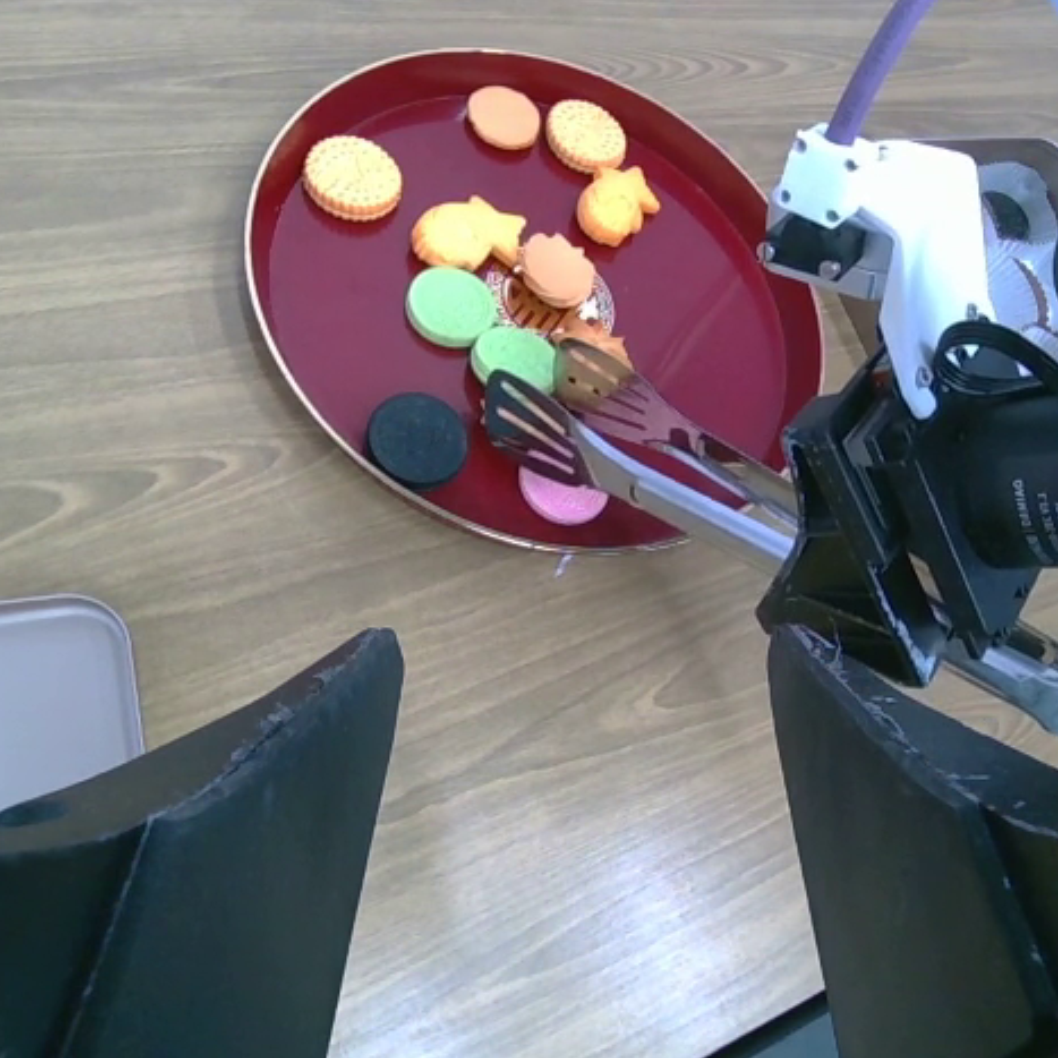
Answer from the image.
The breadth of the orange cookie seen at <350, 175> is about 4.7 cm.
